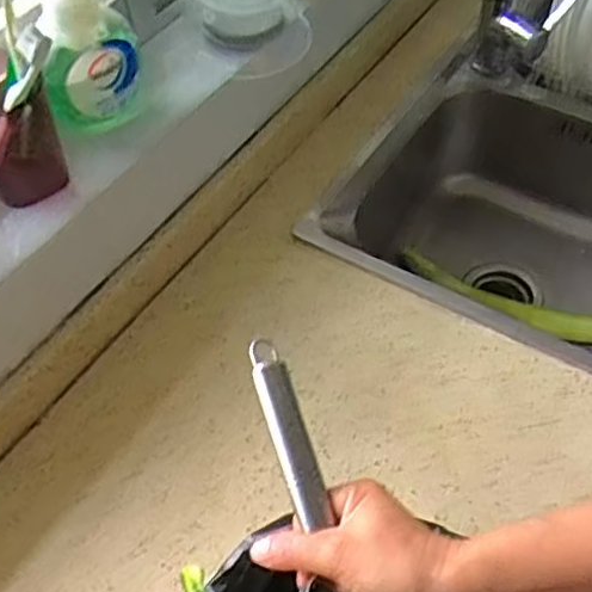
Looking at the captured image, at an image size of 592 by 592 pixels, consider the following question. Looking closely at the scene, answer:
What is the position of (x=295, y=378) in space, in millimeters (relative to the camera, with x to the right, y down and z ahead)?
(0, 78, 661)

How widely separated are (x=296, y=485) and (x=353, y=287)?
1.213 ft

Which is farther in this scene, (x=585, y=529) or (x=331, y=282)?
(x=331, y=282)

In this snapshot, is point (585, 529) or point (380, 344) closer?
point (585, 529)

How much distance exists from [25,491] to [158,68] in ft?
1.439

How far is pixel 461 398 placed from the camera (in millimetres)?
640

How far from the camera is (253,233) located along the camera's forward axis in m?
0.782

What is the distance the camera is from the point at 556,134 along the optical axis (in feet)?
3.088

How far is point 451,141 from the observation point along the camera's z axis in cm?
102.0

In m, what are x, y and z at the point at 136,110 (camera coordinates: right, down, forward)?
(-0.149, -0.174, 0.692)

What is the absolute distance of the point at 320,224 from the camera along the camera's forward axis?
0.758m

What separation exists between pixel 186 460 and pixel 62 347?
5.85 inches

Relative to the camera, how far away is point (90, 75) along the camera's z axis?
627 mm

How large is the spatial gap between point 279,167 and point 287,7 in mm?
170

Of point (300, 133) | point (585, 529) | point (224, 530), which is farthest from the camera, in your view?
point (300, 133)

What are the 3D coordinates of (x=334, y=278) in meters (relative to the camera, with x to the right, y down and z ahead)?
(0.041, -0.017, 0.736)

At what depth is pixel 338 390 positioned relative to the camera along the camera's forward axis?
648 millimetres

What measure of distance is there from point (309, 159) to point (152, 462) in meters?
0.414

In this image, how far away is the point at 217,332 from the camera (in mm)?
703

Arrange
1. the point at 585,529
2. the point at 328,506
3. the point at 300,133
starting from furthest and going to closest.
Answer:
the point at 300,133
the point at 328,506
the point at 585,529

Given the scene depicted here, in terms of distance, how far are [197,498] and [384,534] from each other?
275mm

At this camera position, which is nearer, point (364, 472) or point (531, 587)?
point (531, 587)

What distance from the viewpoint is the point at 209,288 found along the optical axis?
735 mm
